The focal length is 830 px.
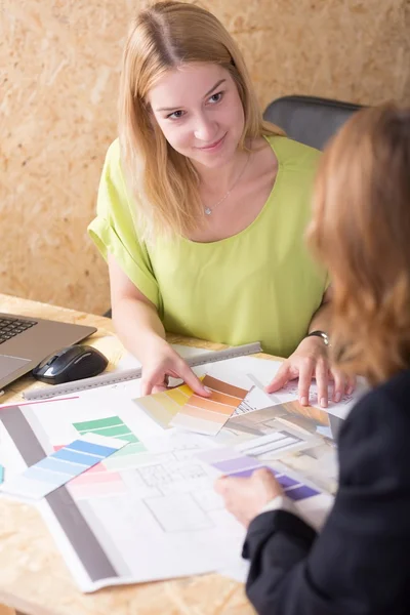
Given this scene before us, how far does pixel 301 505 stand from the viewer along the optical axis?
3.29ft

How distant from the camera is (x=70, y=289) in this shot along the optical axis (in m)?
2.54

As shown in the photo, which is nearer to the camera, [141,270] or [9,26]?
[141,270]

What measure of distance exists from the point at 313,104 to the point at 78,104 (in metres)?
0.78

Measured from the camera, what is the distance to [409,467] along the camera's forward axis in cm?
74

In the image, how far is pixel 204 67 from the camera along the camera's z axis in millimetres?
1436

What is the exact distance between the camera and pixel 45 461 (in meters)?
1.13

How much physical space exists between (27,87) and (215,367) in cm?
123

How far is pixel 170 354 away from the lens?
53.9 inches

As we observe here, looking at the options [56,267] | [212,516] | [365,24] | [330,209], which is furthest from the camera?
[56,267]

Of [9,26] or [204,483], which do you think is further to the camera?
[9,26]

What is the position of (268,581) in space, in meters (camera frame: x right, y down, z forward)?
(0.06, 0.28, 0.84)

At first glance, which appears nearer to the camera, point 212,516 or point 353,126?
point 353,126

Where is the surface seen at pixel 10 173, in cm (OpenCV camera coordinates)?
(-56, -38, 238)

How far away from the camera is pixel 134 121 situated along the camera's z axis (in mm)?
1546

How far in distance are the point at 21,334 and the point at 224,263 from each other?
40cm

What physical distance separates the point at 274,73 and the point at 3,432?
1.30 meters

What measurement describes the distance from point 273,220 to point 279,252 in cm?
6

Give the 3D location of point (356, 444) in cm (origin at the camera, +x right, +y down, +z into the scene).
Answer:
(14, 13, 77)

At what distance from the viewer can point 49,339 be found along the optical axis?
152cm

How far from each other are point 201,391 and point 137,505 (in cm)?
32

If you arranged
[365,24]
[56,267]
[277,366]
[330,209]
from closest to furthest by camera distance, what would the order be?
[330,209] → [277,366] → [365,24] → [56,267]

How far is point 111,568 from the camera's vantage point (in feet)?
3.01
